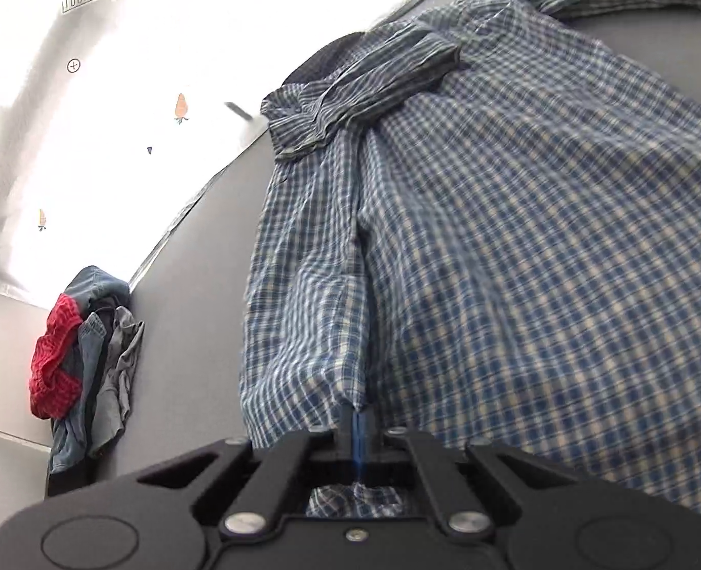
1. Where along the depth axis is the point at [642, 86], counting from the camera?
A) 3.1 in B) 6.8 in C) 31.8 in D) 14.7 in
B)
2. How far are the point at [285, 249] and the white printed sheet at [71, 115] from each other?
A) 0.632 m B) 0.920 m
A)
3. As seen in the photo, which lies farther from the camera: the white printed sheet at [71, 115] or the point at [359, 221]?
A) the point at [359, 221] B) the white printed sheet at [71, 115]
B)
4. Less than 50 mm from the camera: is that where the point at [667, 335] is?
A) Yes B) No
B)
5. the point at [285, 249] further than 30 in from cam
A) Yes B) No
B)
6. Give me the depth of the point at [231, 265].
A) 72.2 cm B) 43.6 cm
B)
